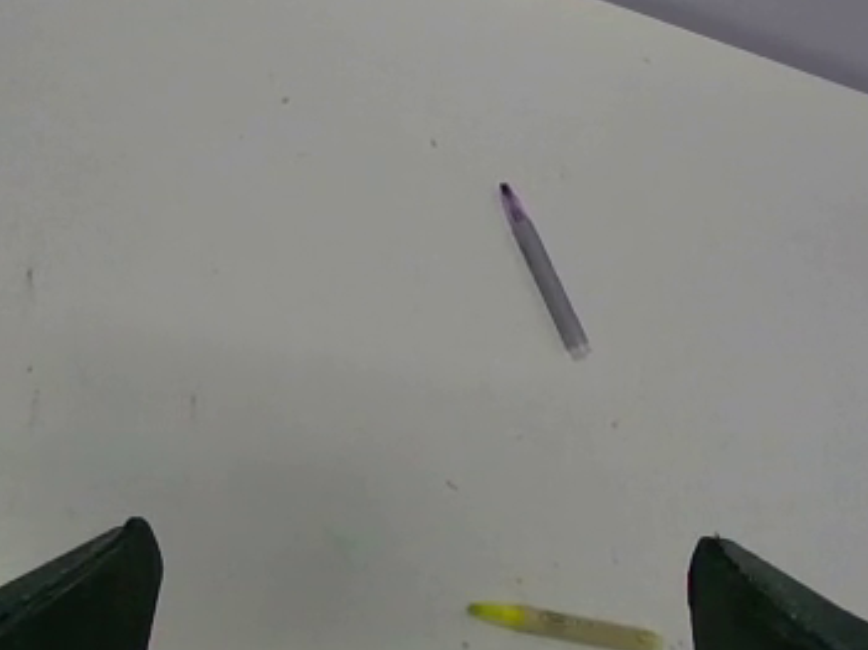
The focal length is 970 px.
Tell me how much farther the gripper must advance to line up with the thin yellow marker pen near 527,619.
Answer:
Still 14.7cm.
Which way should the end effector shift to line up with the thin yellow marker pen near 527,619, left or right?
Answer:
Confirmed: right.
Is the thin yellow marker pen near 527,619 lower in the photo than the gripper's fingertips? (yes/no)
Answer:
Yes.
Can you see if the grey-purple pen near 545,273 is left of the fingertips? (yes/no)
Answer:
No.
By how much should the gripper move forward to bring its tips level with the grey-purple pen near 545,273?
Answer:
32.6cm in the pointing direction.
